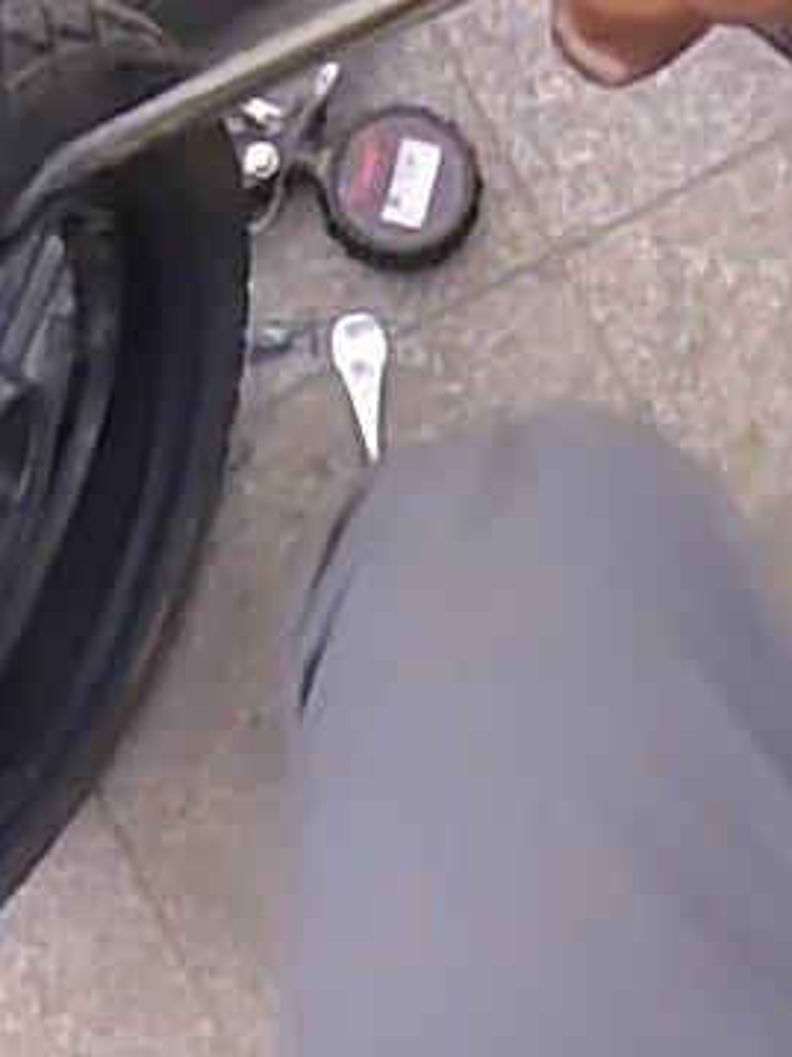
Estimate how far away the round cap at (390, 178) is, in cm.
79.0
